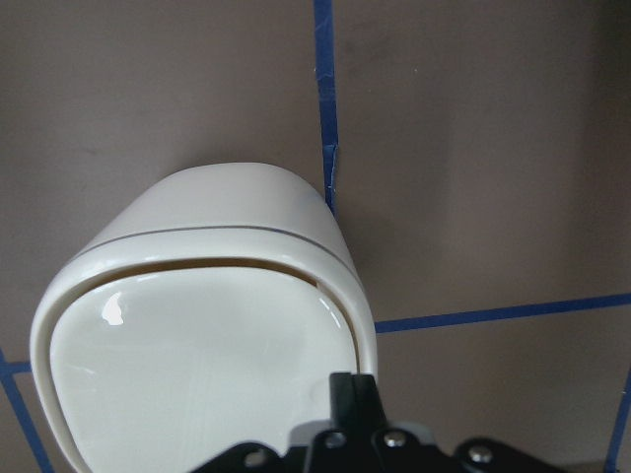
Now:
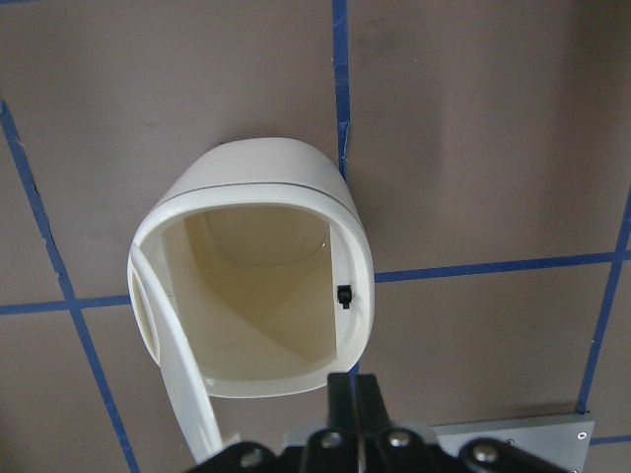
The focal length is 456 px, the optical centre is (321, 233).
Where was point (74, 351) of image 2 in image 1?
[6, 424]
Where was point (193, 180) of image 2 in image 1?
[132, 222]
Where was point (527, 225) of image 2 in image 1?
[547, 263]
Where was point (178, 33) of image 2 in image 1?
[124, 38]
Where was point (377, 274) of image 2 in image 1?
[376, 324]
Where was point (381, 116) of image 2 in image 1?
[374, 138]
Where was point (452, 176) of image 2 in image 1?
[459, 208]
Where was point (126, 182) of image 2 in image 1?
[63, 221]
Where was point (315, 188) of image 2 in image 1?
[295, 233]
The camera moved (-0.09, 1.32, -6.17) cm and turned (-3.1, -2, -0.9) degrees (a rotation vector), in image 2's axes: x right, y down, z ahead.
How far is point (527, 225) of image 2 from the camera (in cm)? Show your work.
In image 1: (547, 263)
Lens distortion: small
Corrected for the turn = (547, 263) rotated by (3.1, 2, 0.9) degrees = (566, 242)
Disparity in x = 566 - 527 = 39 px
Pixels from centre = 566 - 321 = 245 px
Depth = (focal length · move right - pixels from centre · move ahead) / disparity = (456 · (-0.09) - 245 · (-6.17)) / 39 = (-41.04 - (-1511.65)) / 39 = 1470.61 / 39 = 37.7 cm
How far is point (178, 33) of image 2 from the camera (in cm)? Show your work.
In image 1: (124, 38)
Lens distortion: small
Corrected for the turn = (124, 38) rotated by (3.1, 2, 0.9) degrees = (141, 8)
Disparity in x = 141 - 178 = -37 px
Pixels from centre = 141 - 321 = -180 px
Depth = (focal length · move right - pixels from centre · move ahead) / disparity = (456 · (-0.09) - (-180) · (-6.17)) / (-37) = (-41.04 - 1110.6) / (-37) = -1151.64 / (-37) = 31.1 cm
